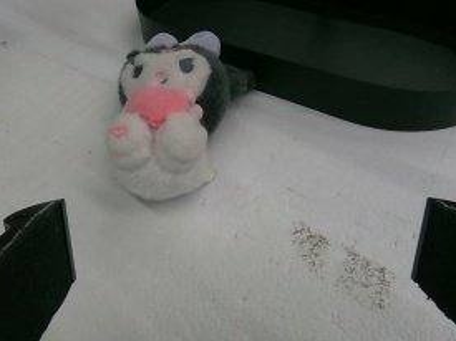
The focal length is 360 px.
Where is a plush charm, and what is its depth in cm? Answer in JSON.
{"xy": [178, 86], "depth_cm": 18.8}
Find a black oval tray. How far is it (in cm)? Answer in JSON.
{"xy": [395, 63], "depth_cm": 27.4}
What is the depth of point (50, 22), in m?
0.359
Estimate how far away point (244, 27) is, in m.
0.326
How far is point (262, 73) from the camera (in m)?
0.248
